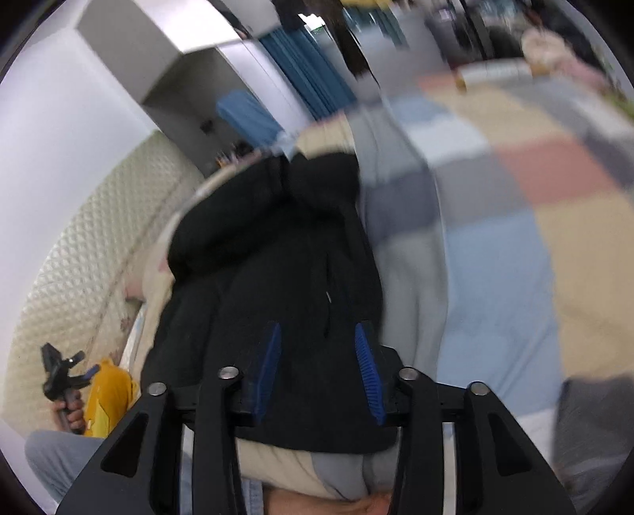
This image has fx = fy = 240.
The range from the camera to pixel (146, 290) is 29.4 in.
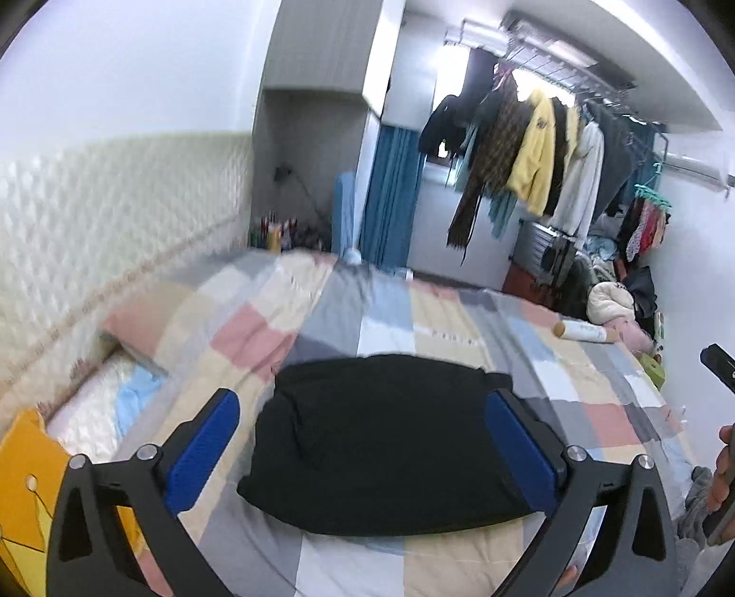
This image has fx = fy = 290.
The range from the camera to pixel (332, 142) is 55.2 in.
